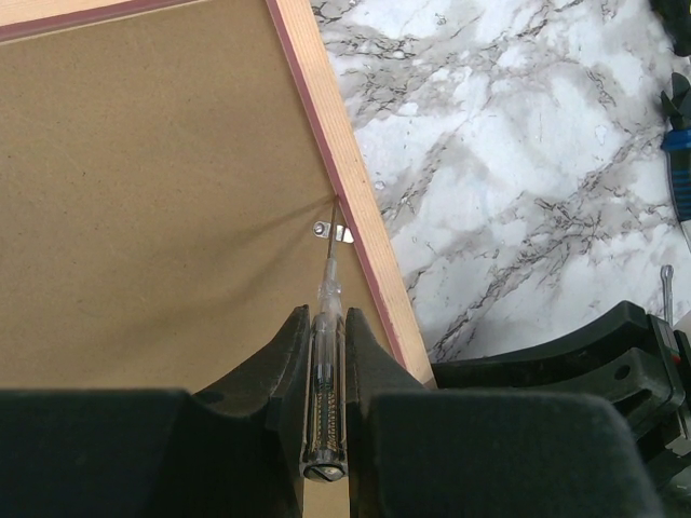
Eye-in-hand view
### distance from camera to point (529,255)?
About 30.0 cm

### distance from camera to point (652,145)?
About 35.3 cm

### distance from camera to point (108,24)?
About 15.6 cm

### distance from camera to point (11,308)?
About 15.5 cm

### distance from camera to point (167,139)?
About 17.2 cm

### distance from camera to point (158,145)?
About 17.1 cm

